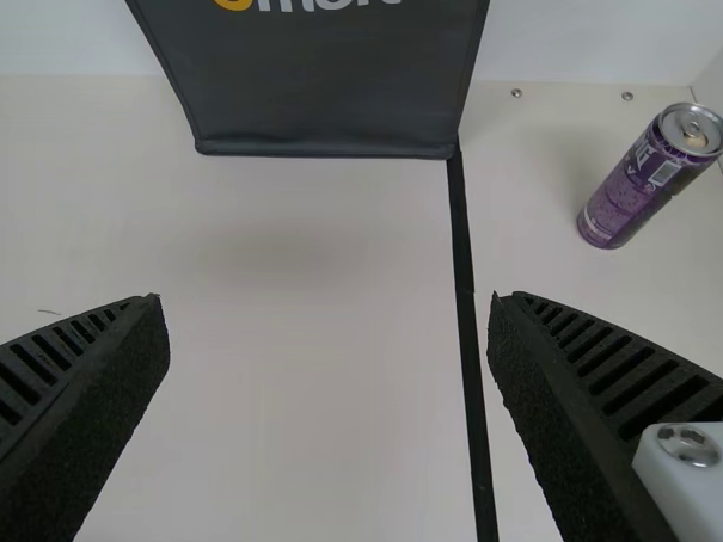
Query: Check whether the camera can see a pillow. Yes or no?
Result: no
